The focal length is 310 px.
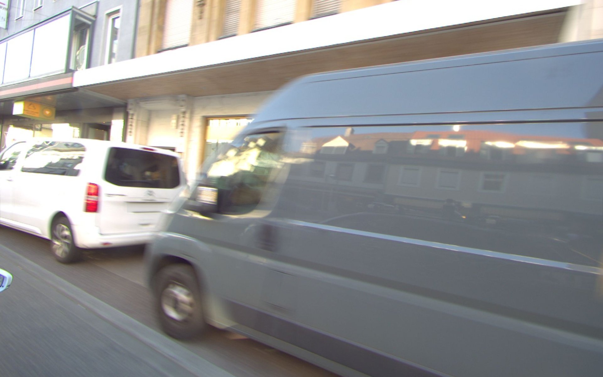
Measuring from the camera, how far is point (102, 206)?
15.1ft

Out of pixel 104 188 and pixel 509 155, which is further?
pixel 104 188

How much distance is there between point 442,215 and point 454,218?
2.4 inches

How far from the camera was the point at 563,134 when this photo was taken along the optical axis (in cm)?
154

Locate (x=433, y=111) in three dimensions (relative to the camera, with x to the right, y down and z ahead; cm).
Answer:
(78, -49, 184)

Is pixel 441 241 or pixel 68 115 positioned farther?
pixel 68 115

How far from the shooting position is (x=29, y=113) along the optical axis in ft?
39.1

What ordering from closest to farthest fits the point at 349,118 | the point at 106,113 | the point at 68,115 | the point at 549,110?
the point at 549,110
the point at 349,118
the point at 106,113
the point at 68,115

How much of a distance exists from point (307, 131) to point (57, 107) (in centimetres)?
1419

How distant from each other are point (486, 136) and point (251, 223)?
1697 millimetres

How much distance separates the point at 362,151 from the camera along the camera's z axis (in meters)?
2.03

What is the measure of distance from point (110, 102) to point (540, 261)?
11.9m

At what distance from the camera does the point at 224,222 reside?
2583 mm

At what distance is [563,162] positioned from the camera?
4.99ft

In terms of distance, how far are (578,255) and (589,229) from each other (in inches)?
5.2

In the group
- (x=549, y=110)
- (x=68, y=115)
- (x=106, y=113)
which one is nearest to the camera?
(x=549, y=110)

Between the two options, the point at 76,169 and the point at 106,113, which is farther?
the point at 106,113

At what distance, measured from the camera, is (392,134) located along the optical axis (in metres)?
1.95

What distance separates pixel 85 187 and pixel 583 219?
17.7ft

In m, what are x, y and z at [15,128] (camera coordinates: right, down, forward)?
(-16.33, -3.75, 17.61)

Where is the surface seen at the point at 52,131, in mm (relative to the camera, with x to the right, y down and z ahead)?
(-11959, -2996, 14816)

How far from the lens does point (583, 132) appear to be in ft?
4.89

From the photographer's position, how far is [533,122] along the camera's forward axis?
5.29ft
